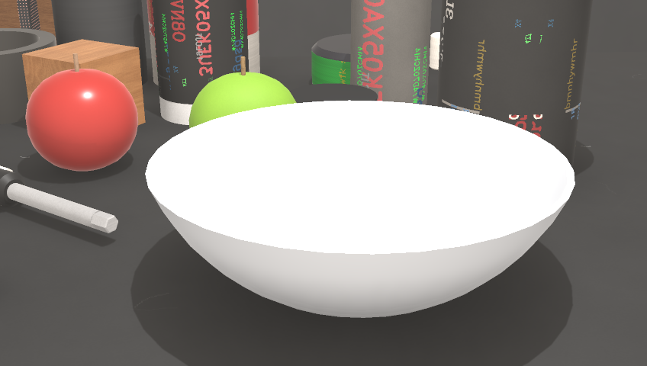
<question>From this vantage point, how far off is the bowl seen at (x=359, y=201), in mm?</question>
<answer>418 mm</answer>
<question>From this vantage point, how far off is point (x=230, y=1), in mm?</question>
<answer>545 mm</answer>
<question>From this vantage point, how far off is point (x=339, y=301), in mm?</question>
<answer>295 mm</answer>
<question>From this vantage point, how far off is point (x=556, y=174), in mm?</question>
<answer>348 mm</answer>
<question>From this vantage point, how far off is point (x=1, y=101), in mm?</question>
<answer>565 mm</answer>
